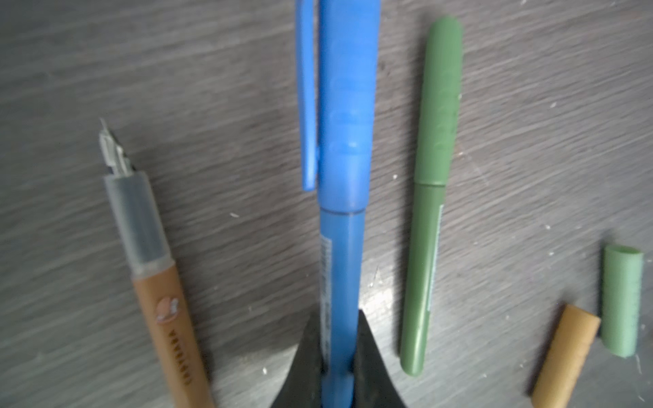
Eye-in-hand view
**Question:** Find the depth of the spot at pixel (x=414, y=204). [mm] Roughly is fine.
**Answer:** 95mm

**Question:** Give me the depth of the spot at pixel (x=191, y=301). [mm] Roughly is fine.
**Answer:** 86mm

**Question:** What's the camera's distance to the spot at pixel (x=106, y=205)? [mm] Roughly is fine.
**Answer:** 77mm

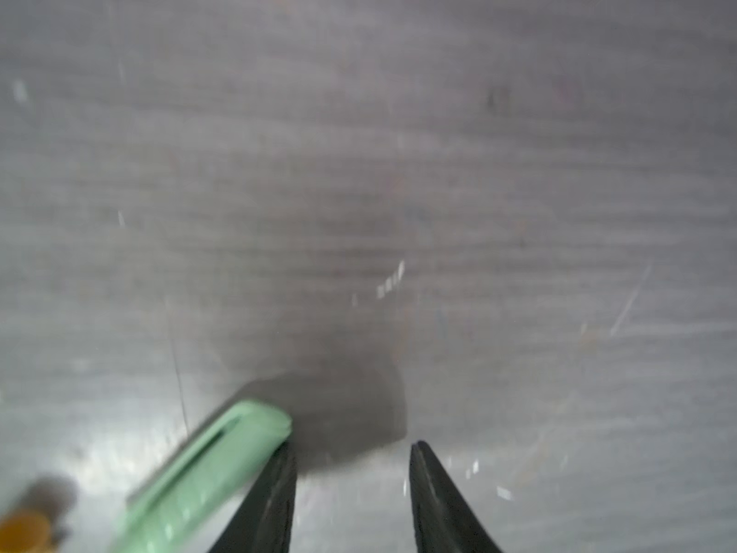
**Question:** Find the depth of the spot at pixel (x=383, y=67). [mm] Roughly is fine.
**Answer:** 88mm

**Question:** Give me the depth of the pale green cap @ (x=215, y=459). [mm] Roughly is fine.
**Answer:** 88mm

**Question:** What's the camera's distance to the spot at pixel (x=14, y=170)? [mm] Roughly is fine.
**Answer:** 71mm

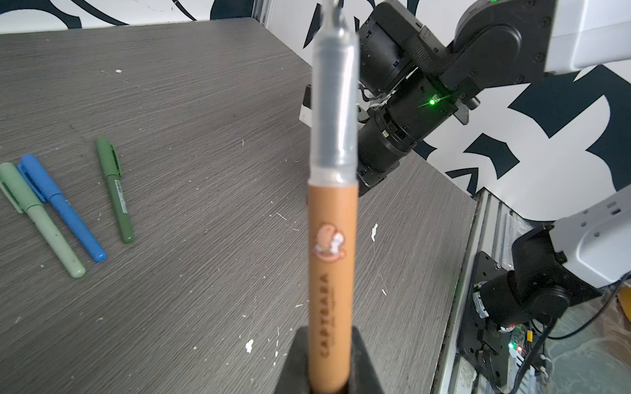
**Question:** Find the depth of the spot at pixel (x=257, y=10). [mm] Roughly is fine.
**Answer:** 719mm

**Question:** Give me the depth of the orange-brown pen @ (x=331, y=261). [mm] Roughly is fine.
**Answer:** 61mm

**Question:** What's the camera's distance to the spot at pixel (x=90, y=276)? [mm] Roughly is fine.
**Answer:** 256mm

